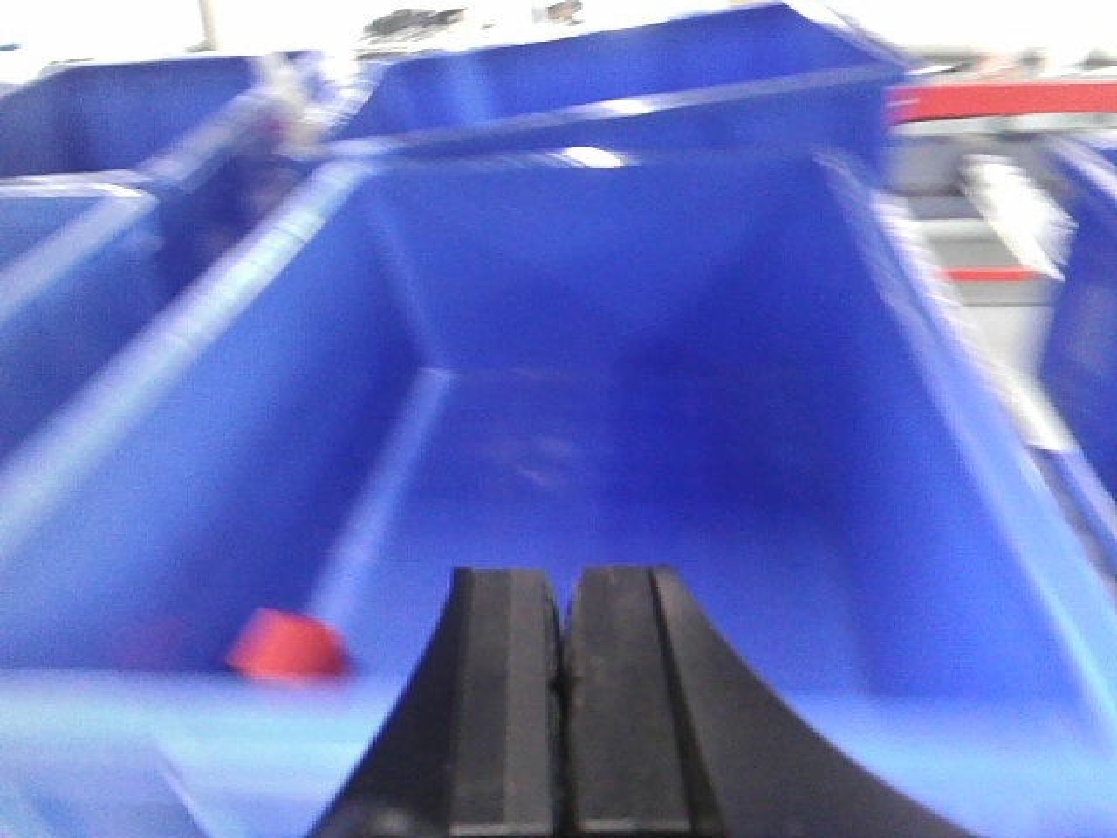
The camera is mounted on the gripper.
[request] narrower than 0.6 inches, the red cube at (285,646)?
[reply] No.
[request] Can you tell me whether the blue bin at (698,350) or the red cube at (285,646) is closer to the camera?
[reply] The red cube.
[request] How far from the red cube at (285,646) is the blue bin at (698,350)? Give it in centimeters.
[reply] 37.6 centimeters.
